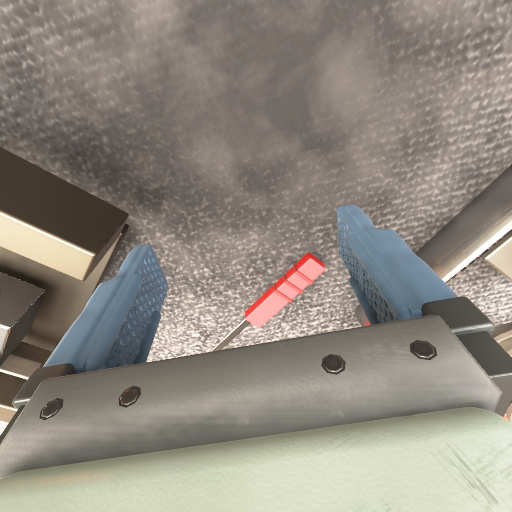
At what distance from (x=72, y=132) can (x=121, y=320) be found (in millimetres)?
186

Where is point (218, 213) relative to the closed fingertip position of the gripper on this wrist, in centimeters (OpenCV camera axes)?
(-2.9, -3.4, 10.6)

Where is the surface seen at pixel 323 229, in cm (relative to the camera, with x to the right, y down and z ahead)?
(6.3, -2.5, 27.2)

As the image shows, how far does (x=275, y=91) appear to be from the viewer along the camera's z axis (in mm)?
211

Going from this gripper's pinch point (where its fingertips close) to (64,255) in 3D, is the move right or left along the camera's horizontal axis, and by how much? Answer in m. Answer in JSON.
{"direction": "left", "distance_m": 0.105}

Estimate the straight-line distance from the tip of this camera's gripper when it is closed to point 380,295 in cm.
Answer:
7.3

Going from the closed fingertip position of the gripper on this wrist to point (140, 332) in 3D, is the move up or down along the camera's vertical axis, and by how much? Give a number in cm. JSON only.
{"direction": "down", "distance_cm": 3.6}

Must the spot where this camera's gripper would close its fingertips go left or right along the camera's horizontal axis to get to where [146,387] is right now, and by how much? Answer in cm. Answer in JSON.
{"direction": "left", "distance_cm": 1.9}

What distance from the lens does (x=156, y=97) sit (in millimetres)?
210

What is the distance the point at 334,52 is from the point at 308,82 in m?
0.024

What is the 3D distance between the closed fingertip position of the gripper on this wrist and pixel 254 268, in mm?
139

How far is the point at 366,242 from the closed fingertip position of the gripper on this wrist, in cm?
6.3

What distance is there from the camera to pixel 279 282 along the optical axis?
0.972 feet

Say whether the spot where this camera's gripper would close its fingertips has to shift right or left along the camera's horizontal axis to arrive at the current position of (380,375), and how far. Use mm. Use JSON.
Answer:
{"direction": "right", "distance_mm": 28}

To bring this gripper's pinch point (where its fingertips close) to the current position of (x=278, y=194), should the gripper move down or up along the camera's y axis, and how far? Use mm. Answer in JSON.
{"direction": "up", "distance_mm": 49}

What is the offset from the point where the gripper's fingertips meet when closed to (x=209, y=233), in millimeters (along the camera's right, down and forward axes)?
(-38, -17, 116)

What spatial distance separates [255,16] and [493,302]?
36.7 centimetres

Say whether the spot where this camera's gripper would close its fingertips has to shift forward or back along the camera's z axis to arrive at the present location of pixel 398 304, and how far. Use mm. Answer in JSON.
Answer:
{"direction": "back", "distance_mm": 70}

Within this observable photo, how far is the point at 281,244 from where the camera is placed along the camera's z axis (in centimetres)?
27.8

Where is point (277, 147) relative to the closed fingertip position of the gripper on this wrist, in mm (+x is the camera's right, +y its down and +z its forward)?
(22, -82, 78)
